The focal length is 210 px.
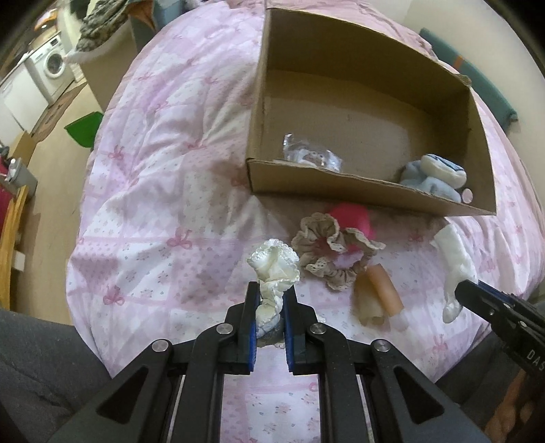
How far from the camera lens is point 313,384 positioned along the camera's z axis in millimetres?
128

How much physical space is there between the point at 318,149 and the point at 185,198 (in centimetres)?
15.1

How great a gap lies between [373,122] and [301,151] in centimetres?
11.7

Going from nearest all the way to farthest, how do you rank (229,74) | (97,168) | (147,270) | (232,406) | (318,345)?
(318,345) → (232,406) → (147,270) → (97,168) → (229,74)

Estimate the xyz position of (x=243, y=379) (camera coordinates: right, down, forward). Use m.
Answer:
(-0.022, 0.121, 0.128)

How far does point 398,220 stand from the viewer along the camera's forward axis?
0.212 m

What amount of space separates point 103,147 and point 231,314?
27.2 centimetres

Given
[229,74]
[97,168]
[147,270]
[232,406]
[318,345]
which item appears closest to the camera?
[318,345]

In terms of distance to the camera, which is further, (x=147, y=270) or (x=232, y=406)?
(x=147, y=270)

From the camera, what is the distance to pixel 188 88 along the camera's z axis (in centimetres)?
24.9

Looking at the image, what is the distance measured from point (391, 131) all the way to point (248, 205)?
0.217m

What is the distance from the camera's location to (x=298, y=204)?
206 mm

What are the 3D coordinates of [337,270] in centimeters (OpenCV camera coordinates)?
(5.7, 4.2, 17.6)

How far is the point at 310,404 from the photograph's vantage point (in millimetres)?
116

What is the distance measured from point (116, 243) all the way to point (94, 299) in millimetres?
63

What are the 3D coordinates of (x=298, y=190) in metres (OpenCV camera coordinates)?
(0.023, -0.027, 0.185)

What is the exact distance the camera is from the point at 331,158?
8.76 inches

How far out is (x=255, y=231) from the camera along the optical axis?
190mm

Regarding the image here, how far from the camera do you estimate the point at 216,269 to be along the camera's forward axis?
0.572 feet

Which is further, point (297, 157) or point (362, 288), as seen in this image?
point (297, 157)

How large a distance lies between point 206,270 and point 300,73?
268 millimetres

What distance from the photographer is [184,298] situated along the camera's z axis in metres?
0.162

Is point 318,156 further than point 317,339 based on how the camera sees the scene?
Yes
